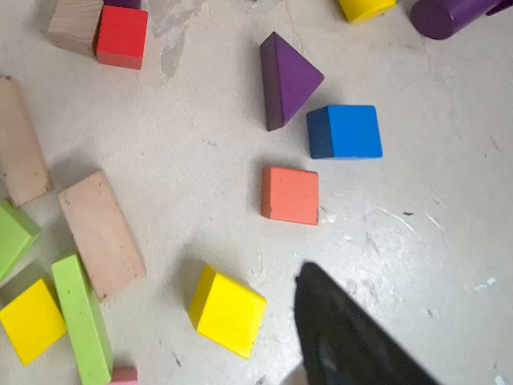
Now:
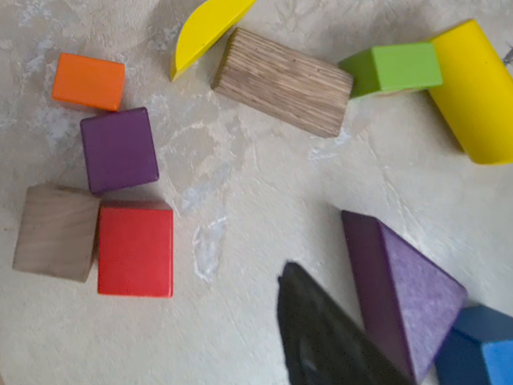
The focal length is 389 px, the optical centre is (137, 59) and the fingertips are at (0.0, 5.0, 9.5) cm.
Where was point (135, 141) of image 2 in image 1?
out of view
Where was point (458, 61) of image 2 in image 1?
out of view
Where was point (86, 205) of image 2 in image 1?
[95, 2]
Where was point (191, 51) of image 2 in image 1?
out of view
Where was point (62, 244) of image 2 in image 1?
[78, 21]
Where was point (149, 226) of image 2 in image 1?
[132, 19]
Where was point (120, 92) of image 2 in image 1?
out of view
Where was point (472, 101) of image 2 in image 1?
out of view
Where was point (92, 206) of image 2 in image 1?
[98, 3]
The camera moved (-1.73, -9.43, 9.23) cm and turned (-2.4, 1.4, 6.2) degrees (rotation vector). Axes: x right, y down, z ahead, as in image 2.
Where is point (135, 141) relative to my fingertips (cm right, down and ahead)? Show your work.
Match in image 1: out of view, so can't triangulate
Estimated depth ~ 15.7 cm
Right of the camera ~ -0.1 cm
Down from the camera ~ 3.1 cm
Offset = (right, down, depth) - fingertips = (-0.1, 3.1, 15.7) - (0.0, 5.0, 9.5) = (-0.1, -1.9, 6.2) cm
Would the fingertips close on that exact spot? no
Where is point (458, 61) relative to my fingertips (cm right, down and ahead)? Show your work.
Match in image 1: out of view, so can't triangulate
Estimated depth ~ 17.1 cm
Right of the camera = (x - centre x) * depth / focal length = (458 - 137) * 17.1 / 389 = 14.1 cm
Down from the camera = (y - centre y) * depth / focal length = (61 - 59) * 17.1 / 389 = 0.1 cm
Offset = (right, down, depth) - fingertips = (14.1, 0.1, 17.1) - (0.0, 5.0, 9.5) = (14.1, -4.9, 7.6) cm
Would the fingertips close on that exact spot? no
